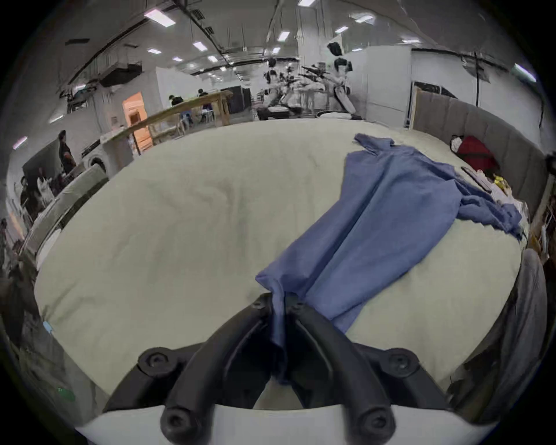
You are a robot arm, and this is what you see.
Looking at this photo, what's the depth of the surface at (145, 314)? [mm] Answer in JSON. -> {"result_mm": 105}
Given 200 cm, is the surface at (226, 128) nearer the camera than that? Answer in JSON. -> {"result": true}
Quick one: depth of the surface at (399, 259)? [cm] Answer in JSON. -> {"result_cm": 15.0}
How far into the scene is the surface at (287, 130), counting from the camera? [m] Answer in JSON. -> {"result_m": 0.581}
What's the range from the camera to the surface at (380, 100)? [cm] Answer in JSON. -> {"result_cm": 204.5}
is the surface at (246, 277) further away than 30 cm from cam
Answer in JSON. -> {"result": false}
